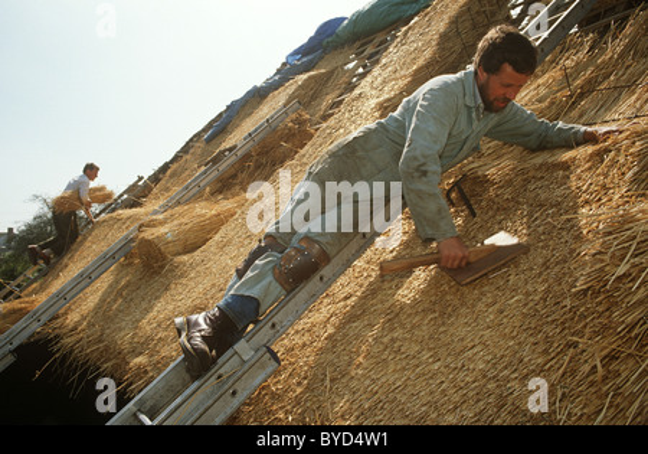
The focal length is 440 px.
Of the reed bundle near (180, 231) and the leather work boot near (205, 339), the lower depth value goes to the leather work boot.
Looking at the wooden thatching paddle and the spot at pixel (642, 274), the camera sits closer to the spot at pixel (642, 274).
Compared with the spot at pixel (398, 375), the spot at pixel (330, 248) is farther from the lens by 29 centimeters.
From the look of it, the spot at pixel (442, 353) is 131 centimeters from the camera.
